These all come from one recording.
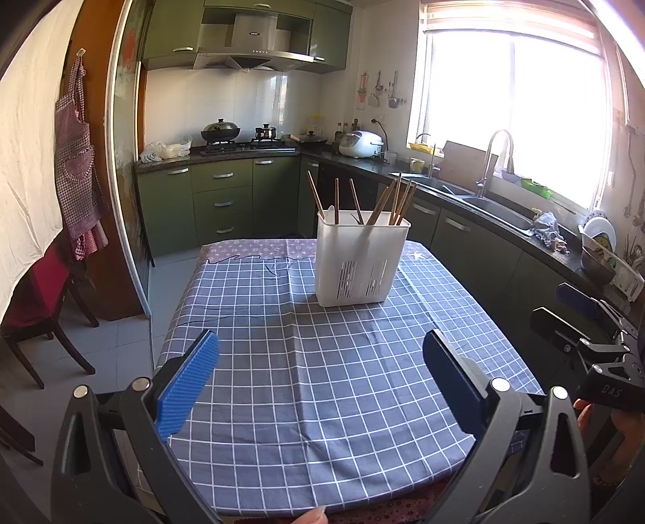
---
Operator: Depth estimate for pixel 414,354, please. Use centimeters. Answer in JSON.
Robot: {"estimate_cm": 34.6}
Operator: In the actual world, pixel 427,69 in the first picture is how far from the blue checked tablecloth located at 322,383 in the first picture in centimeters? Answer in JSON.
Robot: {"estimate_cm": 203.1}
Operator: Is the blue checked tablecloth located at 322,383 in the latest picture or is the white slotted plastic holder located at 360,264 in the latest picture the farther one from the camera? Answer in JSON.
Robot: {"estimate": "white slotted plastic holder"}
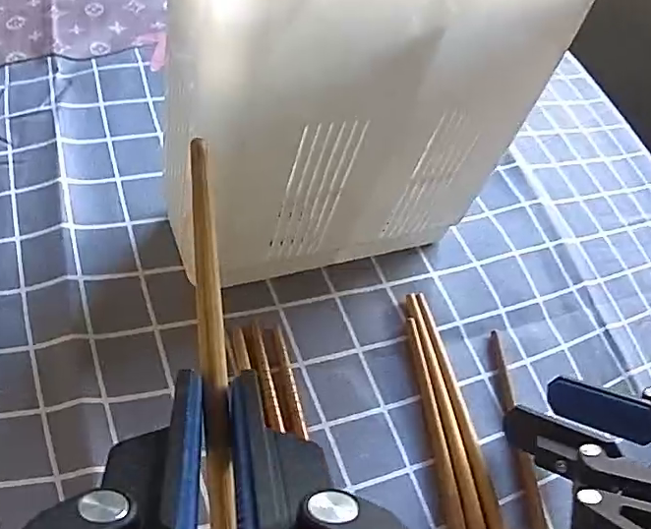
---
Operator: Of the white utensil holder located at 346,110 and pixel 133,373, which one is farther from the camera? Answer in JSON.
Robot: {"estimate": "pixel 133,373"}
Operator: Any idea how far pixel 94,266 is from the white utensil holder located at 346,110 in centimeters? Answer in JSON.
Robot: {"estimate_cm": 13.0}
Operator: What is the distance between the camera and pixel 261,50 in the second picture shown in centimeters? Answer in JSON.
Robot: {"estimate_cm": 14.7}
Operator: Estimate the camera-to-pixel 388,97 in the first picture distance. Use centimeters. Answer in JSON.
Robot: {"estimate_cm": 158.4}
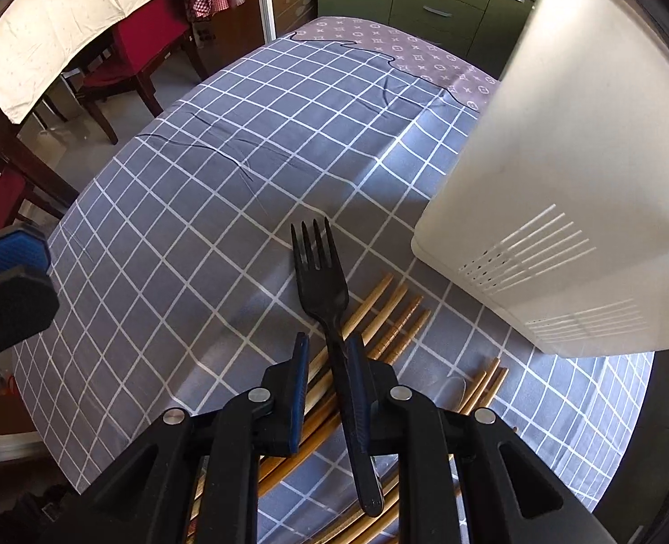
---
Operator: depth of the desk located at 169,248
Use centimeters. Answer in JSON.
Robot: {"estimate_cm": 15.2}
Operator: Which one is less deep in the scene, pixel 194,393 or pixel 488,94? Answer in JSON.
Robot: {"estimate": "pixel 194,393"}
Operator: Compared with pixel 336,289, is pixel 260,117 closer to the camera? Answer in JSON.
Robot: {"estimate": false}
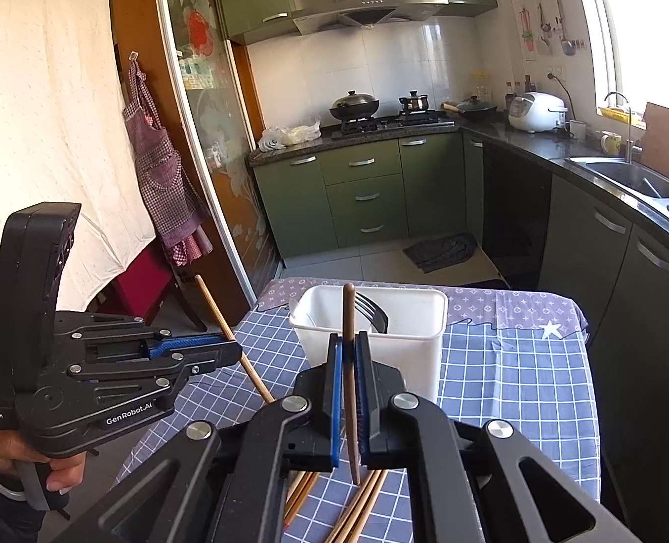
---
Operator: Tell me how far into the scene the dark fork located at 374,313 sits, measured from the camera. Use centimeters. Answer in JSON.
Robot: {"estimate_cm": 30.0}
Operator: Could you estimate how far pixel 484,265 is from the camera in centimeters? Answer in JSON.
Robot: {"estimate_cm": 166.4}
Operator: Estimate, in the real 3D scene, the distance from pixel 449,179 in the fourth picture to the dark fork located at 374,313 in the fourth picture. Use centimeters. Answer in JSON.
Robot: {"estimate_cm": 166.8}
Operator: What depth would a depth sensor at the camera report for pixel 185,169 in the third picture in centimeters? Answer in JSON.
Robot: {"estimate_cm": 16.9}
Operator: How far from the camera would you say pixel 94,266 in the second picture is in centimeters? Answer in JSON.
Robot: {"estimate_cm": 24.2}
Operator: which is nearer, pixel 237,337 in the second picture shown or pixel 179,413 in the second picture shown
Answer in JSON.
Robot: {"estimate": "pixel 179,413 in the second picture shown"}
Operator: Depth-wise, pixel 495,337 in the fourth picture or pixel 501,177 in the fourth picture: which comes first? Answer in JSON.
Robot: {"estimate": "pixel 495,337 in the fourth picture"}
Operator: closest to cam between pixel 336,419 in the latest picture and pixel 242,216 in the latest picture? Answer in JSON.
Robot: {"estimate": "pixel 336,419 in the latest picture"}
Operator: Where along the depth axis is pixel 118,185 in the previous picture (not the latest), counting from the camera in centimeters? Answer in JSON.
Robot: {"estimate_cm": 16.5}
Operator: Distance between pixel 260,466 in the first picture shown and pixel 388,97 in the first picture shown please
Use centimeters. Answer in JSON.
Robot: {"estimate_cm": 215.5}
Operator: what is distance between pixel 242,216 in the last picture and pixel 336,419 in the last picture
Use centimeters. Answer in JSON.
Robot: {"estimate_cm": 157.3}
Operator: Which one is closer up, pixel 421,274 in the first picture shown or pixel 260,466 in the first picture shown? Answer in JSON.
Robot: {"estimate": "pixel 260,466 in the first picture shown"}
